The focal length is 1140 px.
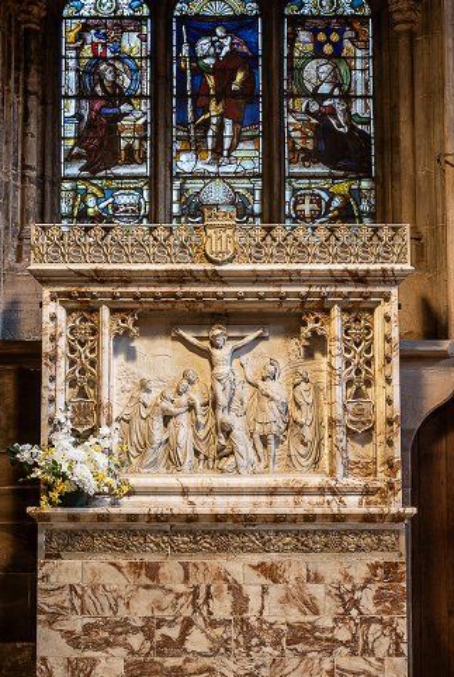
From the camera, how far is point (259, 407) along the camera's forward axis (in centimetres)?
865

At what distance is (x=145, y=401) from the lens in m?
8.56

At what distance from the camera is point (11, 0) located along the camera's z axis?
1009 cm

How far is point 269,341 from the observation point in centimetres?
877

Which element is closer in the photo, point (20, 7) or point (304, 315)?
point (304, 315)

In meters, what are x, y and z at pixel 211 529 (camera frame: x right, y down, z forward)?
(-0.11, 1.37, 8.26)

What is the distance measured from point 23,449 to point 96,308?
3.84ft

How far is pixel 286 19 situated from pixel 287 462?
14.4 ft

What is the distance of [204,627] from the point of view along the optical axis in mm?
8198

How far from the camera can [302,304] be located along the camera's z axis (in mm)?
8585

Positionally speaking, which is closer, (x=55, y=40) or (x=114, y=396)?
(x=114, y=396)

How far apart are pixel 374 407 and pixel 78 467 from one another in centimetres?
222

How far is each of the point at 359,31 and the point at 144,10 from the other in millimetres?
2020

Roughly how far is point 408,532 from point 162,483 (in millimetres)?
2107

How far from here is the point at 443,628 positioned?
930 centimetres

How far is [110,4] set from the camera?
10.6 m

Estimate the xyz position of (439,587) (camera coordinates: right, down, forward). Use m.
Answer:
(1.71, 2.01, 9.31)

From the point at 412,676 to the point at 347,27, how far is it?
5.76 meters

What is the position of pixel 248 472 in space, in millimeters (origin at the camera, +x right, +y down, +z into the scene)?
(156, 990, 8527)

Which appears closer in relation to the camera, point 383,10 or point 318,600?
point 318,600

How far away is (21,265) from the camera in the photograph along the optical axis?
9946mm
